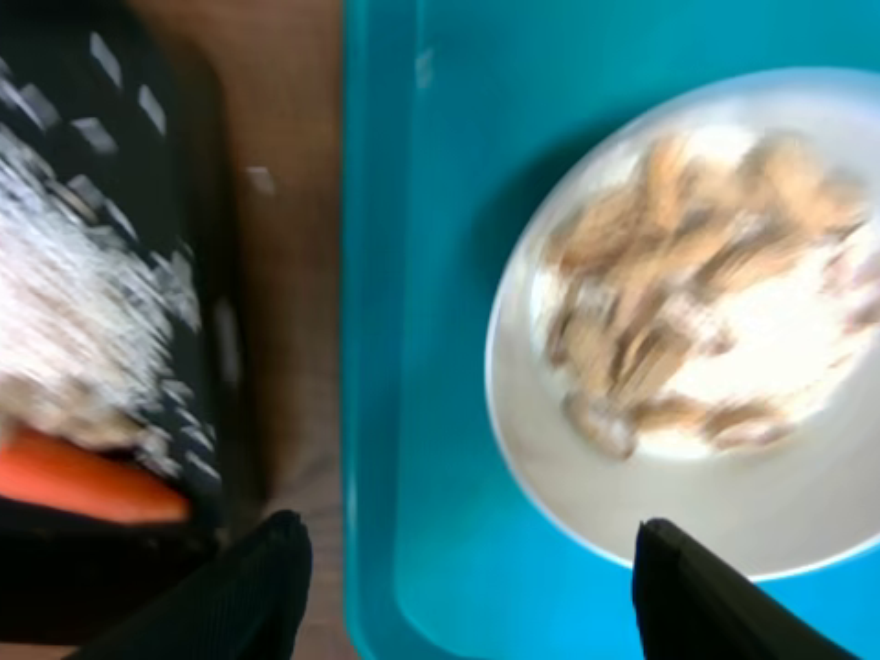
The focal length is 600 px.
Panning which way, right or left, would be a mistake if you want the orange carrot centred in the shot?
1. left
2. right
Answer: 2. right
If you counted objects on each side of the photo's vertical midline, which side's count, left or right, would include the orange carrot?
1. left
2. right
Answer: 1. left
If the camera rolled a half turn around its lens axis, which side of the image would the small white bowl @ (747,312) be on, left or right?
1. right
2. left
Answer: 2. left
